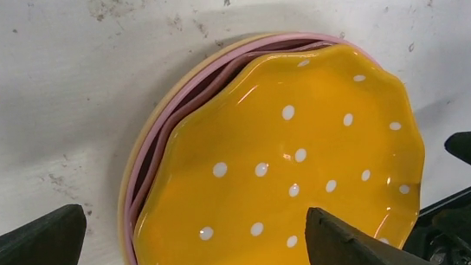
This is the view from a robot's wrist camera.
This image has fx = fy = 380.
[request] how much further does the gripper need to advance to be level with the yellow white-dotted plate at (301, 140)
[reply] 6.7cm in the pointing direction.
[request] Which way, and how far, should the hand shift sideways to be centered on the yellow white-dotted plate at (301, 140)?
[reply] 5.8cm right.
